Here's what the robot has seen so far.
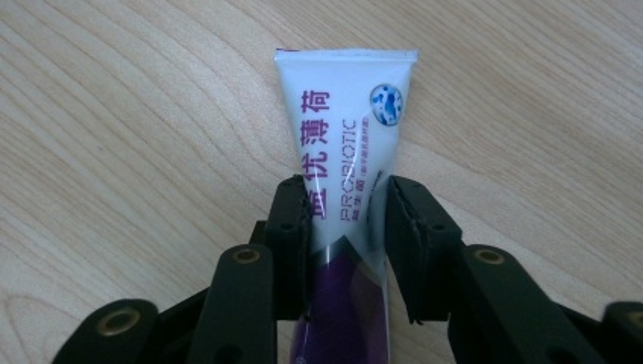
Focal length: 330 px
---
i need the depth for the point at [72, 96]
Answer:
approx. 0.12 m
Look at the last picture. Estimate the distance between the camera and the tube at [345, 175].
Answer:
approx. 0.08 m
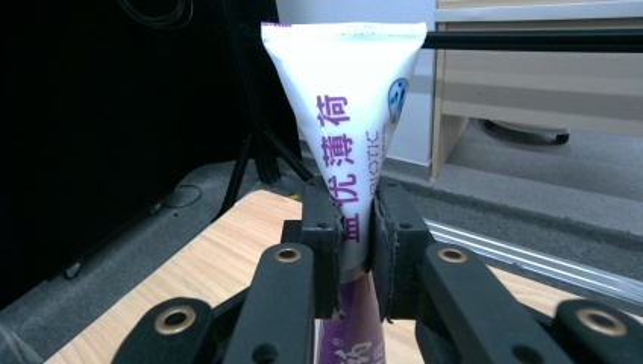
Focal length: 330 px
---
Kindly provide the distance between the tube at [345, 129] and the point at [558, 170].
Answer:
approx. 1.72 m
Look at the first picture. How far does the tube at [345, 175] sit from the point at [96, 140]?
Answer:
approx. 0.10 m
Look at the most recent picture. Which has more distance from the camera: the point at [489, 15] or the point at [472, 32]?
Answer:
the point at [489, 15]
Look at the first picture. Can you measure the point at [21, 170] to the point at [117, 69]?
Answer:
approx. 0.05 m
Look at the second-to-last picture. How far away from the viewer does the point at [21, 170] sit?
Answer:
approx. 0.12 m
